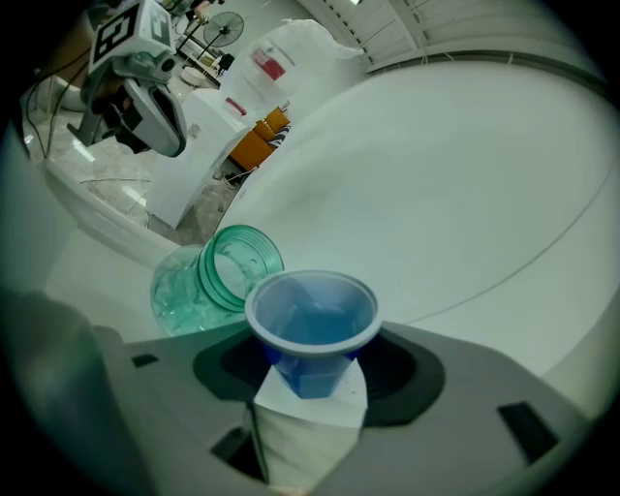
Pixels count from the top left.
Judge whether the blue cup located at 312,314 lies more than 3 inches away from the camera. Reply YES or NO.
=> YES
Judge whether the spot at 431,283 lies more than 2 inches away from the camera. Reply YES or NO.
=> YES
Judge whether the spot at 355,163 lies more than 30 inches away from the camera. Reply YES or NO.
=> NO
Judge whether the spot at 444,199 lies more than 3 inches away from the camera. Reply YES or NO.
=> YES
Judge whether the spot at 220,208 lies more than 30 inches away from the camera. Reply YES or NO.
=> YES
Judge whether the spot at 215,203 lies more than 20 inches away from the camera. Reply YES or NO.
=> YES
